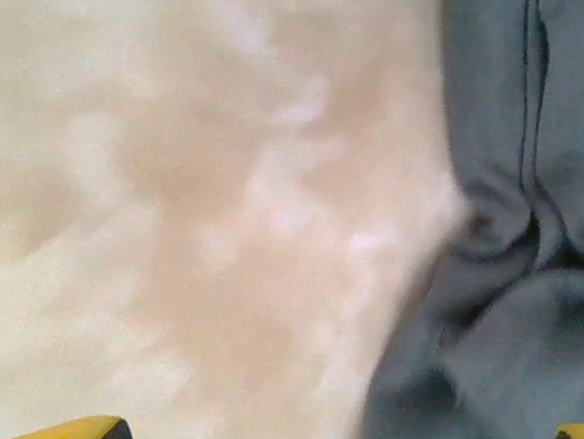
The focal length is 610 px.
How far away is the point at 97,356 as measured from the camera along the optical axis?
161 millimetres

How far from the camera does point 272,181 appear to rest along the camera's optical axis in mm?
179

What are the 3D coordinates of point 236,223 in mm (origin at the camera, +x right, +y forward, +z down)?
(-16, 176, 1)

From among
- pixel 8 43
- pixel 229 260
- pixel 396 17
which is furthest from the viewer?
pixel 396 17

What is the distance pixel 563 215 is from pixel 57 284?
0.161 metres

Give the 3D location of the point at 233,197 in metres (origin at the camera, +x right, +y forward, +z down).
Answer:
(-0.016, 0.175, -0.006)

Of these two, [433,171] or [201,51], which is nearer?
[201,51]

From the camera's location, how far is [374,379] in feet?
0.637

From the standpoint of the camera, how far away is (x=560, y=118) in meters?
0.206

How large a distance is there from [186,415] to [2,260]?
0.064 meters

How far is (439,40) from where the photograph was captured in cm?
20.2

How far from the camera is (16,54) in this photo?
0.501 ft

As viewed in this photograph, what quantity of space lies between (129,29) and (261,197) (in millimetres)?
57

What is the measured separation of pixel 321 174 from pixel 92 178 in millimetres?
66

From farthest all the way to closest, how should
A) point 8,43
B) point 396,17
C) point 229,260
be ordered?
point 396,17, point 229,260, point 8,43

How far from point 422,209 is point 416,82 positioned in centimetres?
4.2

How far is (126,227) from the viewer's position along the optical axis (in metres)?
0.164

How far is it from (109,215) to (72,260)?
1.5 centimetres

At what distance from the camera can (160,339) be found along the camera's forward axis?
0.168 metres

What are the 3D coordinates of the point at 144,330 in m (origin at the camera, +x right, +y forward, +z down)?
(-0.040, 0.166, 0.030)

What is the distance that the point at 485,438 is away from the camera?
0.639 ft

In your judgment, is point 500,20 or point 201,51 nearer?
point 201,51
